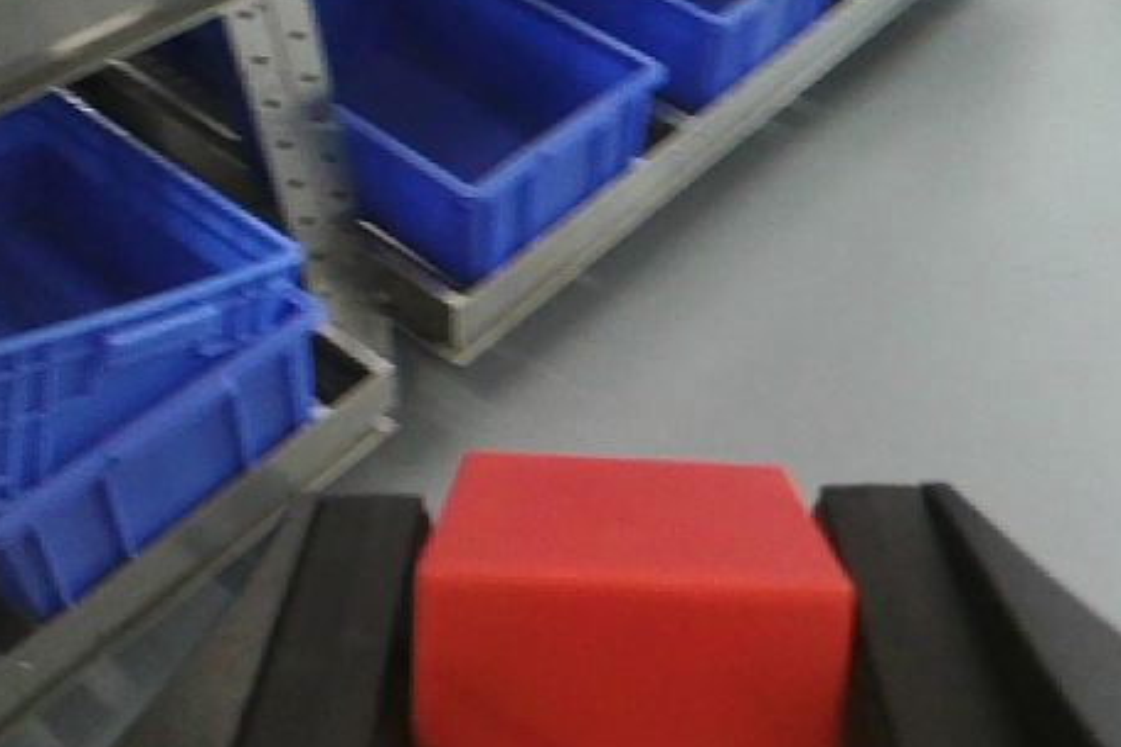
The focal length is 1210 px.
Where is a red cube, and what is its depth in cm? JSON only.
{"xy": [634, 627], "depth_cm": 9.3}
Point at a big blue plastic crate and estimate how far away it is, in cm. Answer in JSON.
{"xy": [33, 279], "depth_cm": 127.4}
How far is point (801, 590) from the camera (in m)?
0.095
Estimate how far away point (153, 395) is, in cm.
105.5
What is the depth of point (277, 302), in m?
1.129
